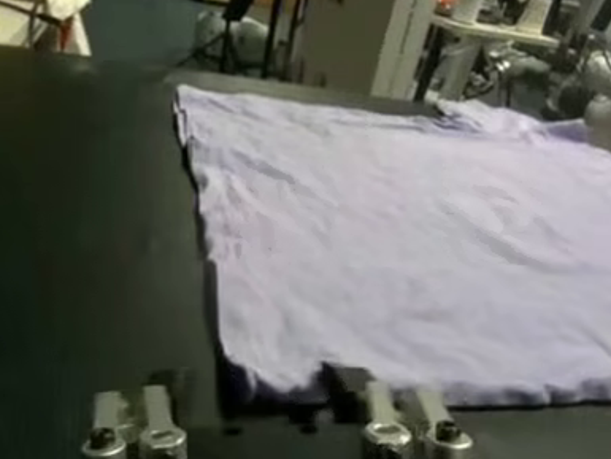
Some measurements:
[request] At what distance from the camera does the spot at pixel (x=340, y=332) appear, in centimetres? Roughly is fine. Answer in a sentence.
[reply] The spot at pixel (x=340, y=332) has a depth from the camera of 27 centimetres.
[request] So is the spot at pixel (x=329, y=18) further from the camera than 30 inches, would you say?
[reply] Yes.
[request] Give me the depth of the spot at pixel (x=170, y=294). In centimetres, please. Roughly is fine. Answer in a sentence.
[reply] Measured from the camera, the spot at pixel (x=170, y=294) is 27 centimetres away.
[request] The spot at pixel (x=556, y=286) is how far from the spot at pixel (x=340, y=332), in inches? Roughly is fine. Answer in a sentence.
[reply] The vector from the spot at pixel (x=340, y=332) to the spot at pixel (x=556, y=286) has a length of 7 inches.
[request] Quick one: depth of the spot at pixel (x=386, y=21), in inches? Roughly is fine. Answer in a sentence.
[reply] The camera is separated from the spot at pixel (x=386, y=21) by 54 inches.
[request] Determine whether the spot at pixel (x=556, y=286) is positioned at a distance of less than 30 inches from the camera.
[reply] Yes.
